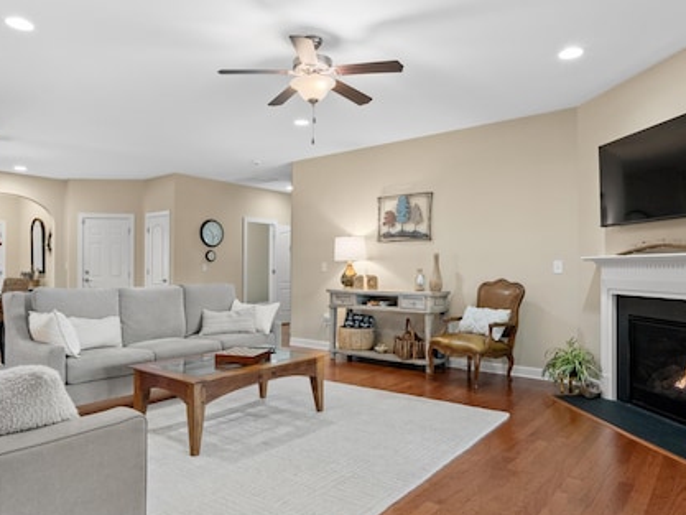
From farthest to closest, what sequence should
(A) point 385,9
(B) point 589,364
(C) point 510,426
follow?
(B) point 589,364, (C) point 510,426, (A) point 385,9

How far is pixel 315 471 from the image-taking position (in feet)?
8.75

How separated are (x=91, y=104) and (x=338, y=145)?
280cm

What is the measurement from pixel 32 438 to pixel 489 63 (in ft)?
11.8

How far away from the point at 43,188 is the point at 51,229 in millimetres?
740

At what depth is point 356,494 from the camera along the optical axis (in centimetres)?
243

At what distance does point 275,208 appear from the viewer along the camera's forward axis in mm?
9524

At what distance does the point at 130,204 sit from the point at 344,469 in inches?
283

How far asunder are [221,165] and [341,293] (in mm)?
2874

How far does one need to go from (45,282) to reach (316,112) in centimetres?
649

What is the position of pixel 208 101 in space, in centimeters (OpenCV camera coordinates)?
(-124, -143, 448)

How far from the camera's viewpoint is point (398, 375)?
5.09m

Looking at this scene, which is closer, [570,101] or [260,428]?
[260,428]

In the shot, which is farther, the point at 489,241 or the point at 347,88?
the point at 489,241

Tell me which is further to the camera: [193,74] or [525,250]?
[525,250]

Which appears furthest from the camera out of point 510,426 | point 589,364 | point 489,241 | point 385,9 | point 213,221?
point 213,221

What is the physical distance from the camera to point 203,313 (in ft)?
16.0

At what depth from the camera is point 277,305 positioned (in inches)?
205

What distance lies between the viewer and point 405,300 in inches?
214

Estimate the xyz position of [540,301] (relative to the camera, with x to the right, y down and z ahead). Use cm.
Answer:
(196, 44, 495)

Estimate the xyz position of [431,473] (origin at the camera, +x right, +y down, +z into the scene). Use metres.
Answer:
(0.48, 1.18, 2.70)

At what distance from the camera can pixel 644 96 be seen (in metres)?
3.89

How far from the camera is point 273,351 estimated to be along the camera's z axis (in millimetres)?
3995
